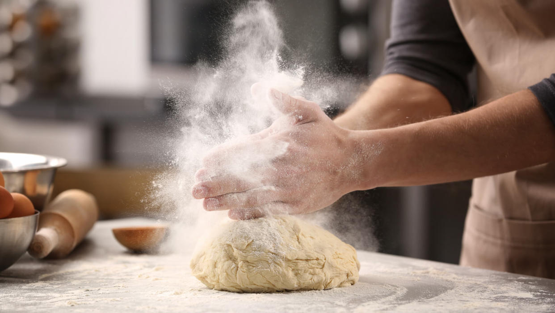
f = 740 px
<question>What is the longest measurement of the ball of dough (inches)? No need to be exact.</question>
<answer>7</answer>
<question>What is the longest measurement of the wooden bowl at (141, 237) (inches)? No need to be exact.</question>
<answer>3</answer>
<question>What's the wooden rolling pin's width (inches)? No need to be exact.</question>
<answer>3</answer>
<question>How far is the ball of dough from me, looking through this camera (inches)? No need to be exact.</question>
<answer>32</answer>
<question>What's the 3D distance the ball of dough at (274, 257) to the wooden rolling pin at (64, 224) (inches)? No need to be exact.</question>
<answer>14</answer>
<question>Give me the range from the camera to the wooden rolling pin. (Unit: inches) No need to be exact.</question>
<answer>40</answer>
